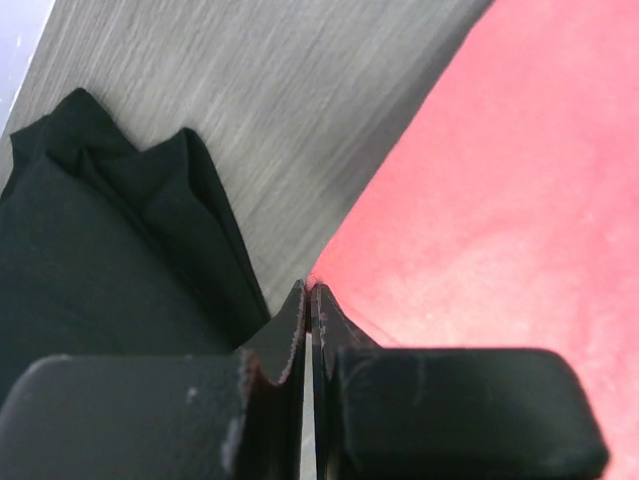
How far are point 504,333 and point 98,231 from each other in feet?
0.826

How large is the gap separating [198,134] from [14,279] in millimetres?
158

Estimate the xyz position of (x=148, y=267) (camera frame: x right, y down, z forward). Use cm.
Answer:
(-10.4, 1.7, 24.0)

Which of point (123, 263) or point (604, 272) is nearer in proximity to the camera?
point (604, 272)

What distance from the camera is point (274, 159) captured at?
25.2 centimetres

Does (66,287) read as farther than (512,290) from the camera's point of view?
Yes

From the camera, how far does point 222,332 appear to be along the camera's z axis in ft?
0.832

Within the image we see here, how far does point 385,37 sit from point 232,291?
0.184 m

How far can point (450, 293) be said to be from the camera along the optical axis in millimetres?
235

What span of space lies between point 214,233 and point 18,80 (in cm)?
18.0

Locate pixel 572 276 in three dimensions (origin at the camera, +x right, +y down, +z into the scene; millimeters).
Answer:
(141, 20, 217)

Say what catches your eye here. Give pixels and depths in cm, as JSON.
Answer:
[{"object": "black t-shirt", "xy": [98, 260], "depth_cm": 24.3}, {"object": "coral-pink t-shirt", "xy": [502, 199], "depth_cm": 21.1}, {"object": "counter", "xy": [249, 98], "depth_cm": 24.6}]

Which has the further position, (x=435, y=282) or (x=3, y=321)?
(x=3, y=321)

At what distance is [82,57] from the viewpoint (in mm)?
263

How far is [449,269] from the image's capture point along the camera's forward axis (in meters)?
0.230

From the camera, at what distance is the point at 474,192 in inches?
8.36

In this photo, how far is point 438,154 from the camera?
0.692ft

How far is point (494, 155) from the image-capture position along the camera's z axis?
0.205 metres
